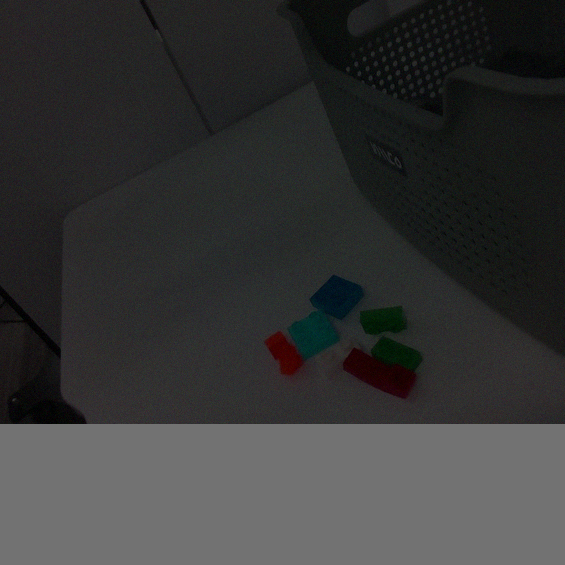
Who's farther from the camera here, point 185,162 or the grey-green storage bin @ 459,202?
point 185,162
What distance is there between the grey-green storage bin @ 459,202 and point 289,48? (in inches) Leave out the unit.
21.6
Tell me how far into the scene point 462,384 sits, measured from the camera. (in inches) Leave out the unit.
13.7
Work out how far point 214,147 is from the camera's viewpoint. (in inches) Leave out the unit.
30.6
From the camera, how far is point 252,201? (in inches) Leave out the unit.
24.4
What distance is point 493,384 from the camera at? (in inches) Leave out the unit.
13.3
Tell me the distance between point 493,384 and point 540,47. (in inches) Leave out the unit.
14.4
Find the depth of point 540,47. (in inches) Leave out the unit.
21.4
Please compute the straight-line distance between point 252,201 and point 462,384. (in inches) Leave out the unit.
13.2
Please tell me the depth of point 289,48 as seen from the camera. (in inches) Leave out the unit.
31.7
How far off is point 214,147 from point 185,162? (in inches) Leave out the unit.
1.9
